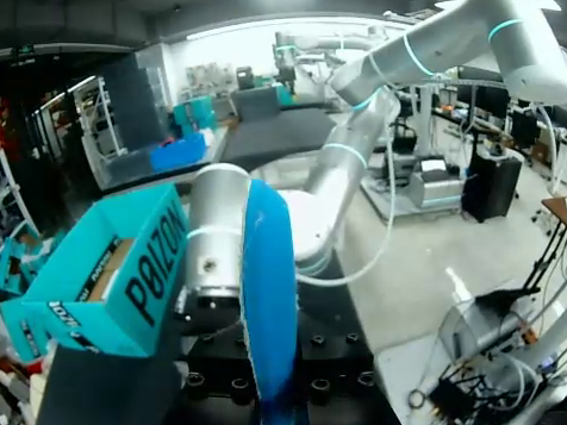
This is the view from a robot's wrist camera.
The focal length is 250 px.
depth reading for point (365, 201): 209 centimetres
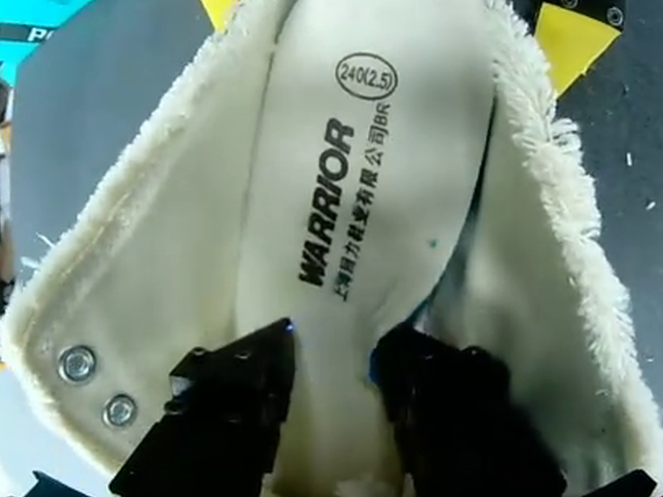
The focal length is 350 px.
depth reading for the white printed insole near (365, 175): 8 centimetres
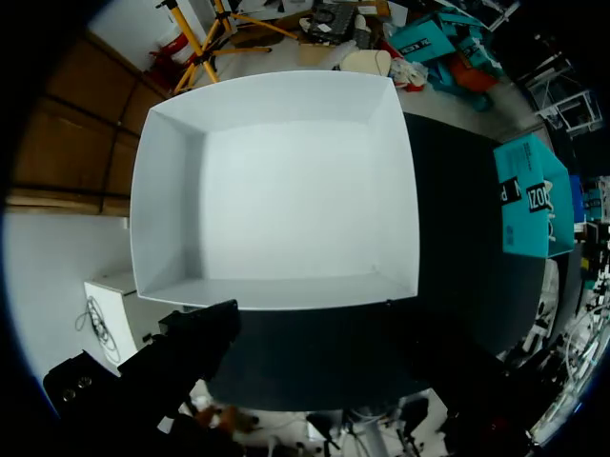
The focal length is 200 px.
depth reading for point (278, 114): 31 centimetres
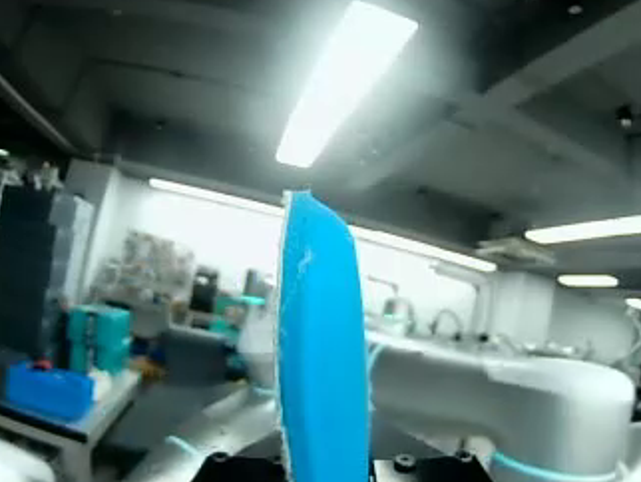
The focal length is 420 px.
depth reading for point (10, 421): 107 centimetres
